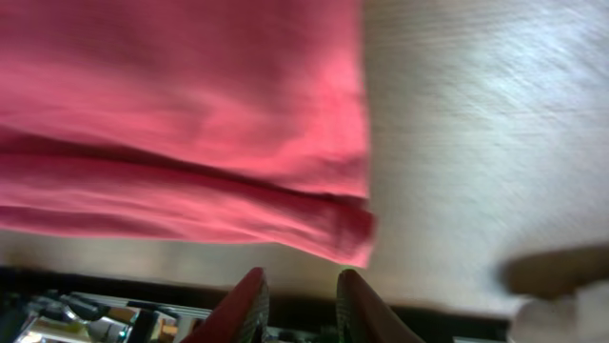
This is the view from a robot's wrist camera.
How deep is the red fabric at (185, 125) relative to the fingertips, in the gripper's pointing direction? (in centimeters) 3.5 cm
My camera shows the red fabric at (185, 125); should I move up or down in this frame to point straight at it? up
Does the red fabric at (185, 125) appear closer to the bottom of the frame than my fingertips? no
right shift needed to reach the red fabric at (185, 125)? no
